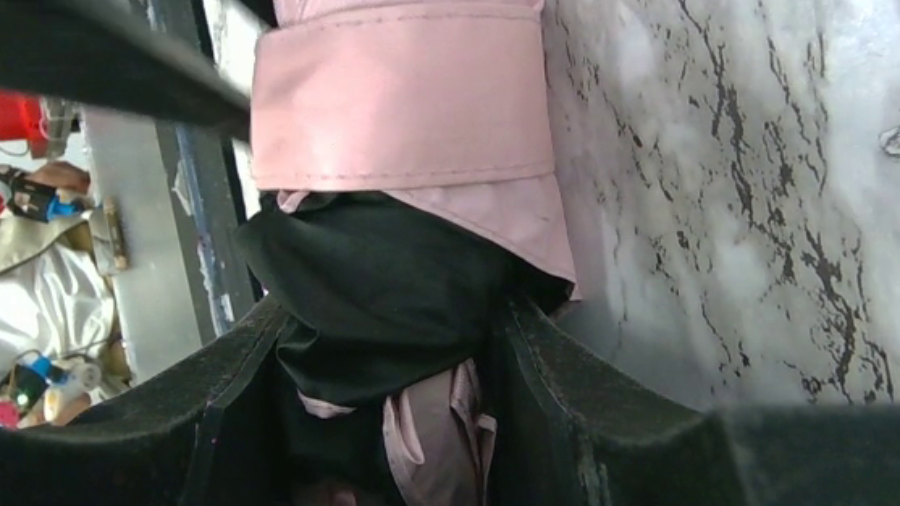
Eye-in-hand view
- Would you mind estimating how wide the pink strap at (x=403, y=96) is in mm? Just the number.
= 29
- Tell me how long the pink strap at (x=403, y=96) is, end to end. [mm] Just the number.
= 53
